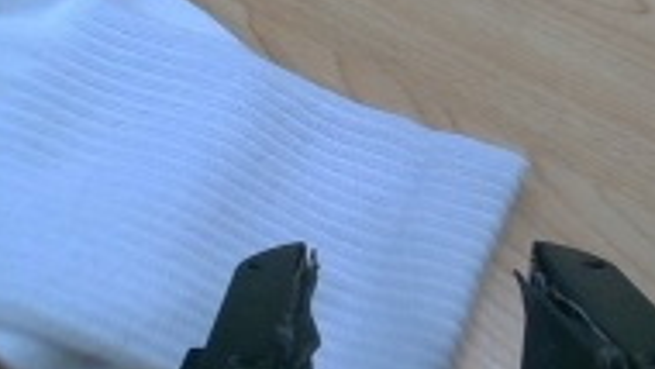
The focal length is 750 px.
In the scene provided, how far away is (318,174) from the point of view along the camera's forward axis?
0.544 ft

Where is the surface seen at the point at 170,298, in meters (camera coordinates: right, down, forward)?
(-0.031, 0.023, 0.147)

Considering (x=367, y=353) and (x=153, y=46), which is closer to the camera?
(x=367, y=353)

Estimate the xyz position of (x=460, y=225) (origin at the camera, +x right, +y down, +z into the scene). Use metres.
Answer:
(0.027, 0.009, 0.153)

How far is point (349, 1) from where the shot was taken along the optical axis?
19.8 cm

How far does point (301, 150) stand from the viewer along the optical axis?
169mm

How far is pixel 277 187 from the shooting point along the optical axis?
162 mm

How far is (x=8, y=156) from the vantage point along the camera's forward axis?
0.577ft

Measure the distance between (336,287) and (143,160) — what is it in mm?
53

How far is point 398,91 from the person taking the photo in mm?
181

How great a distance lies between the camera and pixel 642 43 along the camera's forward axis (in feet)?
0.584

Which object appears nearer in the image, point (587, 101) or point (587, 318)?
point (587, 318)

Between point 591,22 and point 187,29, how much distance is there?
9.8 centimetres

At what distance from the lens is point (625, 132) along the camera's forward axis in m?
0.166

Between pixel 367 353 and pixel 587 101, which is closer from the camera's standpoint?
pixel 367 353

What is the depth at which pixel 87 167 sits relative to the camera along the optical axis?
6.71 inches

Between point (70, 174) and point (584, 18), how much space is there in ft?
0.414

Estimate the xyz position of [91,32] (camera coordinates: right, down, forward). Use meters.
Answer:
(-0.059, -0.037, 0.193)

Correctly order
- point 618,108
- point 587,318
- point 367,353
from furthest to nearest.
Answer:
1. point 618,108
2. point 367,353
3. point 587,318

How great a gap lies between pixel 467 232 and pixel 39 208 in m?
0.093

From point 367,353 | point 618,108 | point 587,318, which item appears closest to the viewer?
point 587,318

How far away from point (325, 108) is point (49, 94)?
6.7 cm

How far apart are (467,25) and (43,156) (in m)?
0.105
